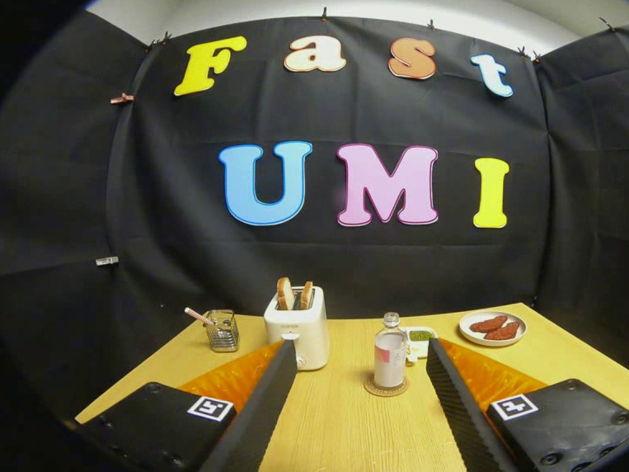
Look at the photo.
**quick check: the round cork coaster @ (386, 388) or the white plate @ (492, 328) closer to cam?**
The round cork coaster.

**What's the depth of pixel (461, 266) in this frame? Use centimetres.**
88.7cm.

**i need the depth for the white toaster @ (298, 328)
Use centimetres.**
51.4cm.

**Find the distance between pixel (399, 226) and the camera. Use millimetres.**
872mm.

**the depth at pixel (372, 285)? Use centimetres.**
89.0cm.

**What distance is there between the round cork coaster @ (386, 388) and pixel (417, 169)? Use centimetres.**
77.1cm.

